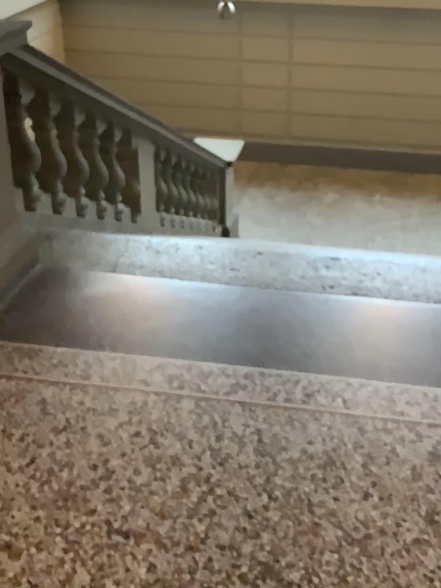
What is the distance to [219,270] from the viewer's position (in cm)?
324

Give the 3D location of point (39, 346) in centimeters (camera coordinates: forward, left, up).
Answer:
(279, 58, -17)

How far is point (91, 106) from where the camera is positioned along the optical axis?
161 inches

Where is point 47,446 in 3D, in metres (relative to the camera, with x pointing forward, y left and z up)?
(2.33, 0.46, -0.41)

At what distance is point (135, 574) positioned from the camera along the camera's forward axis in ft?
6.36

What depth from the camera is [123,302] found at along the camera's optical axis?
3.02 meters

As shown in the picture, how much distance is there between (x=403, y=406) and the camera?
2.48 m

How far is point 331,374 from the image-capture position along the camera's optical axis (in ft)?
8.65

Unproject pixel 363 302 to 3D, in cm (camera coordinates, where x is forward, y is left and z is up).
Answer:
(300, -50, -3)

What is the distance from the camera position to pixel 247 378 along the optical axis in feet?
8.60

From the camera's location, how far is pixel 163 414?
2.47m

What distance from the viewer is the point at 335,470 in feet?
7.33
